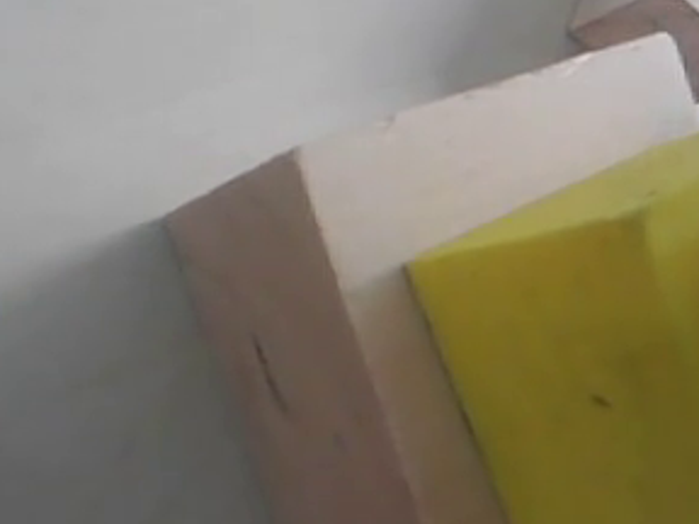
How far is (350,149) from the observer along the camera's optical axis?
0.191 m

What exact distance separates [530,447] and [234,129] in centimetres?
12.0

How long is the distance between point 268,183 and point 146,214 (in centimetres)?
6.7

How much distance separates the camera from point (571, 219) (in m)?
0.153

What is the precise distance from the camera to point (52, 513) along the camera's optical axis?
0.799 feet

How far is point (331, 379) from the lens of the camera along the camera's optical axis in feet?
0.662

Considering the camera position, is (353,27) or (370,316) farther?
(353,27)

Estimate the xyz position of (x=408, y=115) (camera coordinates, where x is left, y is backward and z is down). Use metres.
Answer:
(-0.010, -0.196, -0.024)

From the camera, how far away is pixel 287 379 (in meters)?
0.221

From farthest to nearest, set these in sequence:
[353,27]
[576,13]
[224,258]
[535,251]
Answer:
[576,13] > [353,27] > [224,258] > [535,251]

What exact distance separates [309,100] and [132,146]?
0.141ft

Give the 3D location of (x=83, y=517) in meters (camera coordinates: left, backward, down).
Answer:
(0.055, -0.246, 0.053)

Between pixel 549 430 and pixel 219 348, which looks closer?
pixel 549 430

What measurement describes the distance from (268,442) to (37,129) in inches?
3.17

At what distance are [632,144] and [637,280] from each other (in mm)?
76

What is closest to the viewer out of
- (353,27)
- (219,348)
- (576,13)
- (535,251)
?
(535,251)

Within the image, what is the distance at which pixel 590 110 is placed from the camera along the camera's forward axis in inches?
8.23

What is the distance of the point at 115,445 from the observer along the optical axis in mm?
250

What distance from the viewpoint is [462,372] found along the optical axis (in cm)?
18.5

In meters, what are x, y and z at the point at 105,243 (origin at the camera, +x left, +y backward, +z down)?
(0.051, -0.254, -0.004)

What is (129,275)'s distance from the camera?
255 mm

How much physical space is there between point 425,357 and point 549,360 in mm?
32

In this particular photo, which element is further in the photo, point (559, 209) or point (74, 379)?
point (74, 379)
